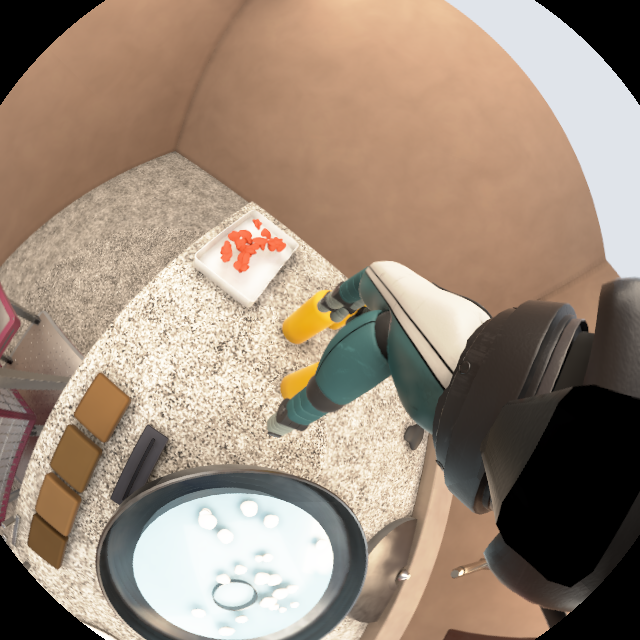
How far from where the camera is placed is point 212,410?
0.498 meters

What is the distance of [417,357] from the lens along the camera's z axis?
63 mm

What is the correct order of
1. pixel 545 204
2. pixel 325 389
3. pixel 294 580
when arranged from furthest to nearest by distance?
pixel 545 204 > pixel 294 580 > pixel 325 389

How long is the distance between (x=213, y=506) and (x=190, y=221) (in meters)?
1.722

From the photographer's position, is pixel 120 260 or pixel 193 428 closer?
pixel 193 428

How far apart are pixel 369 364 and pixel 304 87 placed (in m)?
1.819

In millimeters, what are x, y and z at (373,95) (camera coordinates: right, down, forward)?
(334, -1403, 939)

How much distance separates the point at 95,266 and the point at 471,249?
259.4 cm

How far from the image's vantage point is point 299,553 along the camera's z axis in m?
0.361

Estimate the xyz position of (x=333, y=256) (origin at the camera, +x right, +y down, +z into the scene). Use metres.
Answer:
(0.119, -0.562, 2.001)

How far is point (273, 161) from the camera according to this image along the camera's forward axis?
1492 mm

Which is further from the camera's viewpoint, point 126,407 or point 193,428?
point 193,428

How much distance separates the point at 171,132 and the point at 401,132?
1934 millimetres

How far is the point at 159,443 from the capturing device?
372 mm

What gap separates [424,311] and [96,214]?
6.468 feet

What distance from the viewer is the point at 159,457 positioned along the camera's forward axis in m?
0.373

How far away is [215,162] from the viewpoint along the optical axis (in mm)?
1595

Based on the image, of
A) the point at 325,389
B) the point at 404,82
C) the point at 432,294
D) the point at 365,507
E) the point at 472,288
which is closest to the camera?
the point at 432,294

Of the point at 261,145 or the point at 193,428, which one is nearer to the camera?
the point at 193,428

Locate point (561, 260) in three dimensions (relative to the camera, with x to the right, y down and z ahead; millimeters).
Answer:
(1981, -488, 1114)

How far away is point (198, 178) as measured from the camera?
1.607 meters

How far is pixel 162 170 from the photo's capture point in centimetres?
140.4

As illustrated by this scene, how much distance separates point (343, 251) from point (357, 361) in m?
1.944
